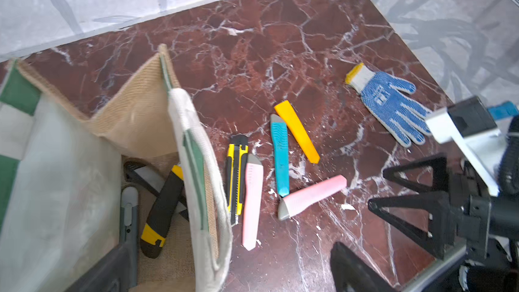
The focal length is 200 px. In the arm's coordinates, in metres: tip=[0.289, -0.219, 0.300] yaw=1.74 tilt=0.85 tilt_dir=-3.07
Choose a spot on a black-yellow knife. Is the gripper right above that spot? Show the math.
Black-yellow knife: at (162, 206)
Where the gripper would land: (222, 241)
Offset right in the picture ≈ -0.086 m
Offset up in the picture ≈ 0.037 m
Picture right, in the arm's axes = (cos(yaw), sin(yaw)) = (cos(1.74), sin(1.74)) = (-0.168, 0.986)
Picture up, in the arm's axes = (-sin(yaw), cos(yaw)) = (-0.986, -0.168)
Move = offset right · picture right + offset up · picture up = -0.086 · (-0.168, 0.986) + 0.037 · (-0.986, -0.168) = (-0.022, -0.091) m
Goal = tip + move = (0.289, -0.219) + (-0.022, -0.091) = (0.267, -0.310) m
Length of the move = √((-0.022)² + (-0.091)²) = 0.094 m
Lined up (within 0.02 m)? 0.094 ≥ 0.02, so no
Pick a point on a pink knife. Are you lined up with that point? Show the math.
Pink knife: at (311, 196)
Where the gripper would land: (222, 241)
Offset right in the picture ≈ 0.183 m
Offset up in the picture ≈ 0.057 m
Picture right, in the arm's axes = (cos(yaw), sin(yaw)) = (cos(1.74), sin(1.74)) = (-0.168, 0.986)
Picture up, in the arm's axes = (-sin(yaw), cos(yaw)) = (-0.986, -0.168)
Move = offset right · picture right + offset up · picture up = 0.183 · (-0.168, 0.986) + 0.057 · (-0.986, -0.168) = (-0.087, 0.171) m
Goal = tip + move = (0.289, -0.219) + (-0.087, 0.171) = (0.202, -0.048) m
Length of the move = √((-0.087)² + 0.171²) = 0.192 m
Lined up (within 0.02 m)? 0.192 ≥ 0.02, so no
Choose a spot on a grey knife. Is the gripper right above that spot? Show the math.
Grey knife: at (129, 219)
Where the gripper would land: (222, 241)
Offset right in the picture ≈ -0.141 m
Offset up in the picture ≈ 0.019 m
Picture right, in the arm's axes = (cos(yaw), sin(yaw)) = (cos(1.74), sin(1.74)) = (-0.168, 0.986)
Picture up, in the arm's axes = (-sin(yaw), cos(yaw)) = (-0.986, -0.168)
Move = offset right · picture right + offset up · picture up = -0.141 · (-0.168, 0.986) + 0.019 · (-0.986, -0.168) = (0.005, -0.142) m
Goal = tip + move = (0.289, -0.219) + (0.005, -0.142) = (0.294, -0.361) m
Length of the move = √(0.005² + (-0.142)²) = 0.142 m
Lined up (within 0.02 m)? 0.142 ≥ 0.02, so no
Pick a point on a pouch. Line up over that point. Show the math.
Pouch: at (47, 162)
Where the gripper would land: (222, 241)
Offset right in the picture ≈ -0.172 m
Offset up in the picture ≈ 0.065 m
Picture right, in the arm's axes = (cos(yaw), sin(yaw)) = (cos(1.74), sin(1.74)) = (-0.168, 0.986)
Picture up, in the arm's axes = (-sin(yaw), cos(yaw)) = (-0.986, -0.168)
Move = offset right · picture right + offset up · picture up = -0.172 · (-0.168, 0.986) + 0.065 · (-0.986, -0.168) = (-0.035, -0.181) m
Goal = tip + move = (0.289, -0.219) + (-0.035, -0.181) = (0.254, -0.400) m
Length of the move = √((-0.035)² + (-0.181)²) = 0.184 m
Already lined up (within 0.02 m)? 0.184 ≥ 0.02, so no
